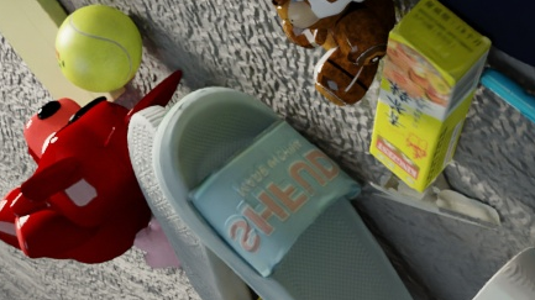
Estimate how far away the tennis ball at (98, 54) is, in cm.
84.8
